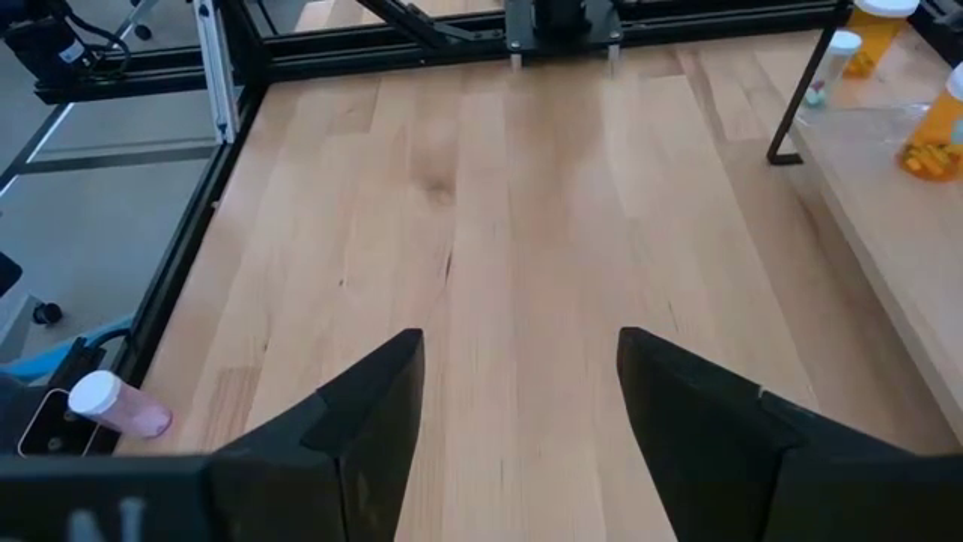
Prompt: Would the gripper have to move left or right to meet the white cap at (95, 392)?
A) left B) right
Response: A

Prompt: Tell me the along-axis distance from the gripper's tips to the white cap at (95, 392).
A) 13 in B) 6 in
Response: B

Prompt: Gripper-frame vertical error to the white cap at (95, 392)?
A) down: 5 in B) up: 5 in
Response: A

